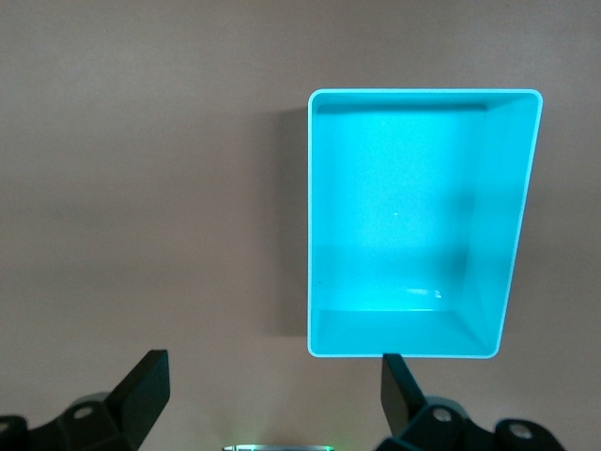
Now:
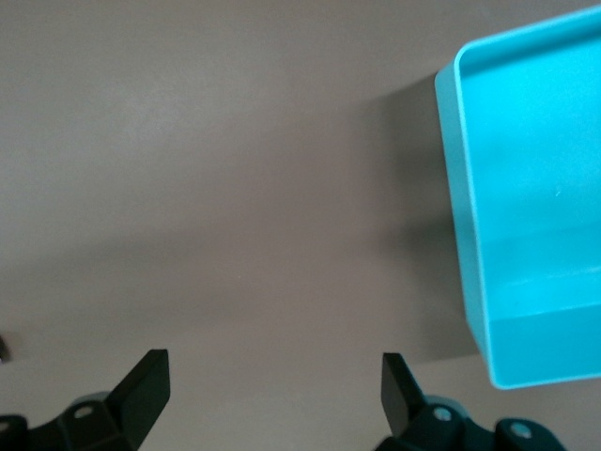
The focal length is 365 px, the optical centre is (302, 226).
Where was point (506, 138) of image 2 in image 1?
[352, 170]
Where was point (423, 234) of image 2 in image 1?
[281, 229]
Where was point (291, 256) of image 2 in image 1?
[174, 223]
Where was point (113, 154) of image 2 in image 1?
[38, 100]
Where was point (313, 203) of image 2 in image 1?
[200, 183]
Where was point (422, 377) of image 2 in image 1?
[262, 345]
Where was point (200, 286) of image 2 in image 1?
[92, 230]
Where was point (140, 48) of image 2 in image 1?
[82, 20]
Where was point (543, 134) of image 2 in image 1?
[378, 175]
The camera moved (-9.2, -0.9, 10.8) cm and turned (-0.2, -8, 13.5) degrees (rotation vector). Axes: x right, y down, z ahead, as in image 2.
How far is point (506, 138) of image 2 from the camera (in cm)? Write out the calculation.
Same point in image 1: (352, 170)
Lens distortion: small
Corrected for the turn = (352, 170) rotated by (0.2, 8, -13.5) degrees = (390, 151)
Parallax in x = 390 - 506 = -116 px
Pixels from centre = 390 - 302 = 88 px
Depth = (focal length × move right - pixels from centre × move ahead) / parallax = (365 × (-9.2) - 88 × 10.8) / (-116) = (-3358 - 950.4) / (-116) = -4308.4 / (-116) = 37.1 cm
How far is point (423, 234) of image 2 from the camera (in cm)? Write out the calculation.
Same point in image 1: (281, 229)
Lens distortion: small
Corrected for the turn = (281, 229) rotated by (0.2, 8, -13.5) degrees = (333, 227)
Parallax in x = 333 - 423 = -90 px
Pixels from centre = 333 - 302 = 31 px
Depth = (focal length × move right - pixels from centre × move ahead) / parallax = (365 × (-9.2) - 31 × 10.8) / (-90) = (-3358 - 334.8) / (-90) = -3692.8 / (-90) = 41.0 cm
